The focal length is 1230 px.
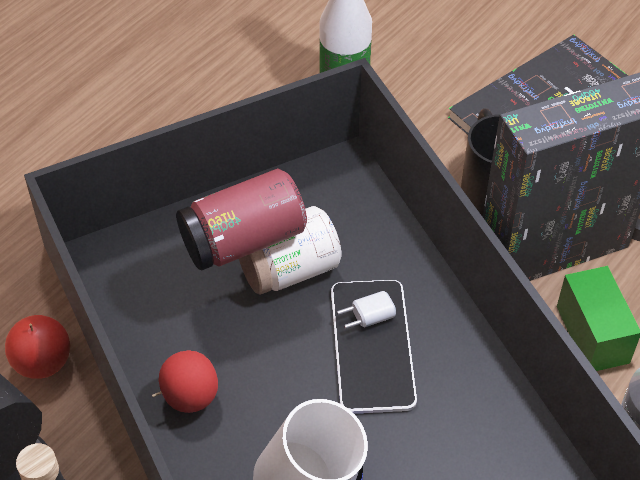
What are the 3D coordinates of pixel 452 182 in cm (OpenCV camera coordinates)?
(13.7, -6.0, 127.2)

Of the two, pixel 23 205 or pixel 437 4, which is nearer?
pixel 23 205

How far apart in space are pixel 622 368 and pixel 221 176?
494 mm

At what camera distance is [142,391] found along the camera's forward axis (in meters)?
1.25

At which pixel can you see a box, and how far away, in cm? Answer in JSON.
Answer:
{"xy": [567, 177], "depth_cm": 121.6}

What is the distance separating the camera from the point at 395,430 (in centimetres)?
122.5

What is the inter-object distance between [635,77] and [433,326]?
1.079 feet

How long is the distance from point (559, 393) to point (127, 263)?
488 mm

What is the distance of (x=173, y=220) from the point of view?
139.0 cm

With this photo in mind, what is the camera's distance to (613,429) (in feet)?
3.68

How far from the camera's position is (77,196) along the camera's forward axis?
4.348 ft

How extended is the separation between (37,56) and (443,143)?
528 mm

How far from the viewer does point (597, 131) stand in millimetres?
1177

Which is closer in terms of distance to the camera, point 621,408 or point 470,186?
point 621,408

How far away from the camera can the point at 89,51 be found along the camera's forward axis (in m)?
1.56

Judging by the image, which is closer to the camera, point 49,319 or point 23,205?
point 49,319

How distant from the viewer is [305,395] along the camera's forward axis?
124.9 cm

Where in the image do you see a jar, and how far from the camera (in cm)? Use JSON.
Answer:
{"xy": [295, 256], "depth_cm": 128.5}

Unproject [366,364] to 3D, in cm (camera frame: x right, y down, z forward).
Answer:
(4.8, 12.8, 126.3)
